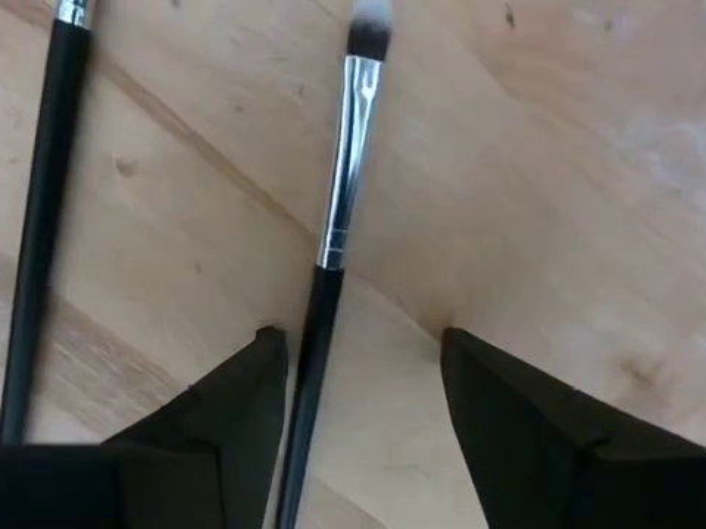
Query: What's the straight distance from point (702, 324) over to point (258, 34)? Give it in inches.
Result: Approximately 4.4 inches
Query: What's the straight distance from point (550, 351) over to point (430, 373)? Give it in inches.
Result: Approximately 1.1 inches
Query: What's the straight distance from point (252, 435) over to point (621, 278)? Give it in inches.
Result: Approximately 3.2 inches
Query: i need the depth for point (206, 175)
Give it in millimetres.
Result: Approximately 85 millimetres
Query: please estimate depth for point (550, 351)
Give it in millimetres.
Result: Approximately 107 millimetres
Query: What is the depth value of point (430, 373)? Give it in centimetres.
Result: Approximately 10.5 centimetres
